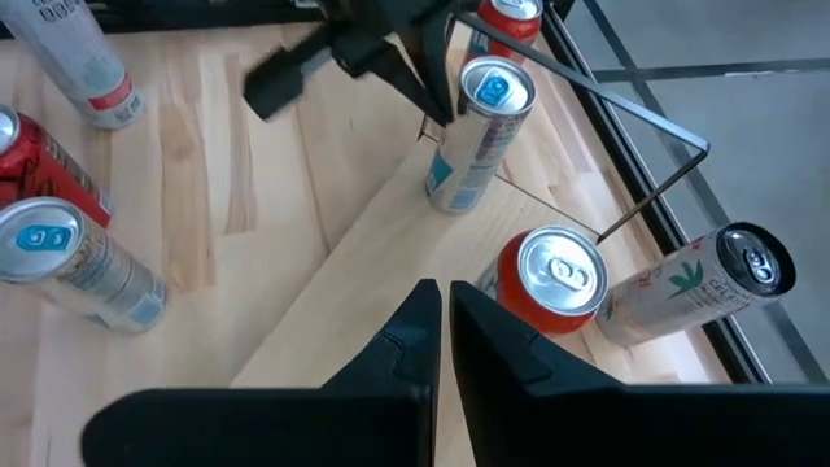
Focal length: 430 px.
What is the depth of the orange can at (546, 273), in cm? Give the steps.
Actual span ≈ 6.0 cm
Opposite edges: (507, 245), (596, 309)
Span in pixels = √((596 − 507)² + (309 − 245)²) = 110 px
Distance = focal length × actual span / span in pixels = 430 × 6.0 / 110 = 23.5 cm
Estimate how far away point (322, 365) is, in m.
0.316
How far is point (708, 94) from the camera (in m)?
1.896
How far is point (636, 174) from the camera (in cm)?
48.1
